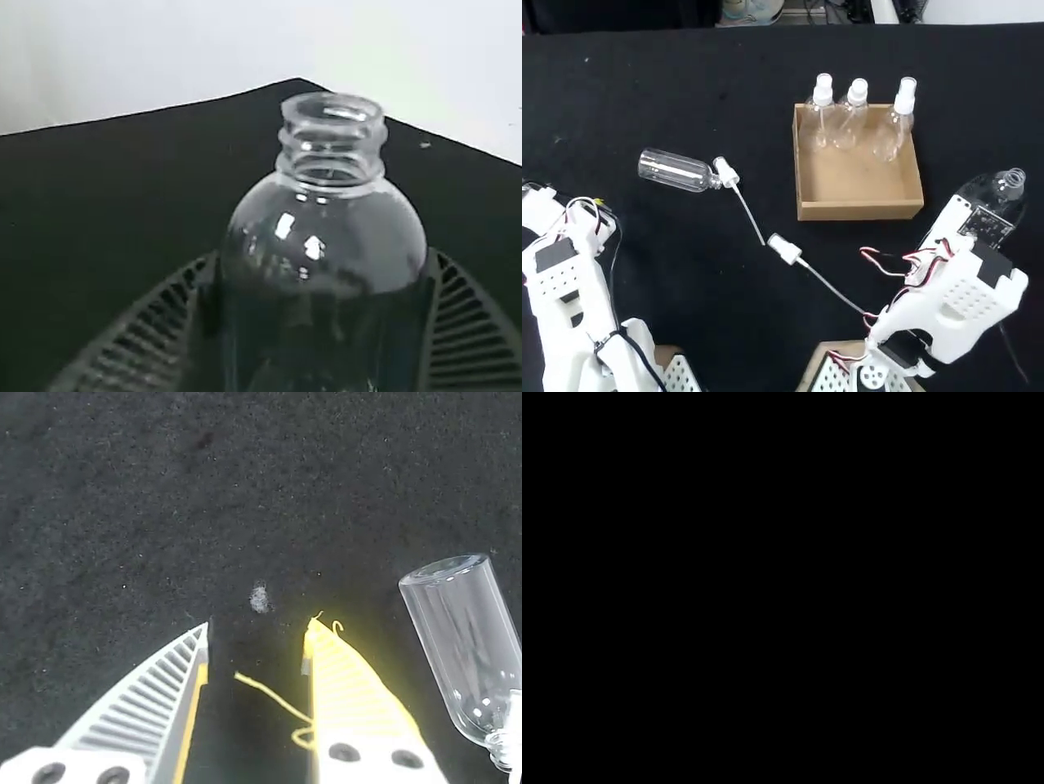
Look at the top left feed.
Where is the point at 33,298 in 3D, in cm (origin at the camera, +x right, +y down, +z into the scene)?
(-9.6, 4.3, 23.5)

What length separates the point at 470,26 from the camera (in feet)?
1.386

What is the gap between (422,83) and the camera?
0.469 metres

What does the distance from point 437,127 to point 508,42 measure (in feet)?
0.314

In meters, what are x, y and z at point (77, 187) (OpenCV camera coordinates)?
(-0.104, -0.005, 0.312)

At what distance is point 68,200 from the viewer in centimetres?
30.0

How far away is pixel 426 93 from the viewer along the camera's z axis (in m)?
0.470

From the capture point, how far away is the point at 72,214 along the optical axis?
0.290 metres

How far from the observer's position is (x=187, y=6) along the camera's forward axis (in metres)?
0.673

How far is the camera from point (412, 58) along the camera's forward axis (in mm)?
469

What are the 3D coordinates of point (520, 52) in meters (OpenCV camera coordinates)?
(0.200, -0.110, 0.402)

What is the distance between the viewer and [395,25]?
0.469 meters

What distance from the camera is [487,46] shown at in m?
0.418
